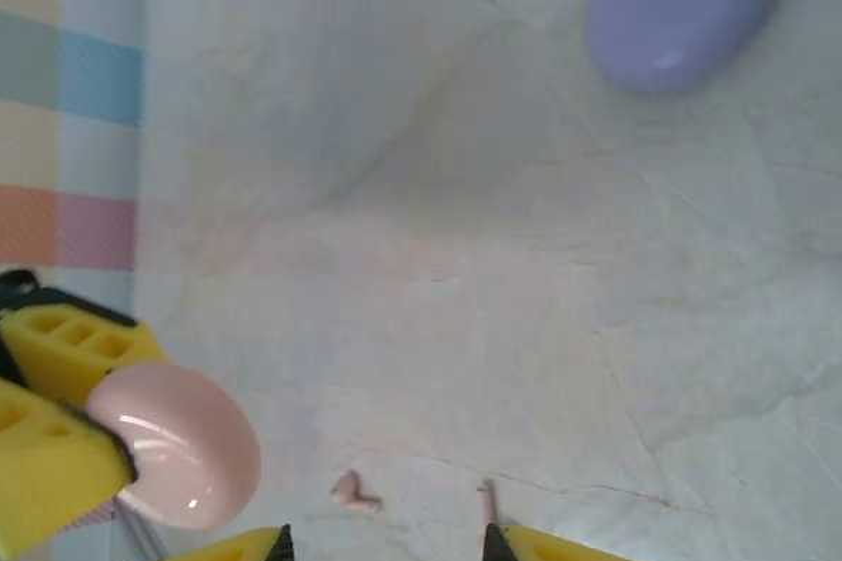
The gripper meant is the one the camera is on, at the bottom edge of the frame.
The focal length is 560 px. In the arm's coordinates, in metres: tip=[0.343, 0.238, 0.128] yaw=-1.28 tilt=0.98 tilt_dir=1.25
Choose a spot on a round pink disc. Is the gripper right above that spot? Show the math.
Round pink disc: at (187, 434)
Spot straight below the gripper: (692, 468)
Error right in the picture: about -0.058 m
Error up in the picture: about 0.016 m
Picture right, in the arm's axes = (cos(yaw), sin(yaw)) = (cos(-1.28), sin(-1.28)) = (0.287, -0.958)
Picture up, in the arm's axes = (-sin(yaw), cos(yaw)) = (0.958, 0.287)
Move = error right * picture right + error up * picture up = -0.058 * (0.287, -0.958) + 0.016 * (0.958, 0.287) = (-0.001, 0.060) m
New position = tip + move = (0.343, 0.238) + (-0.001, 0.060) = (0.342, 0.298) m
Distance to move = sqrt((-0.001)^2 + 0.060^2) = 0.060 m
Lined up (within 0.02 m)? 0.060 >= 0.02, so no
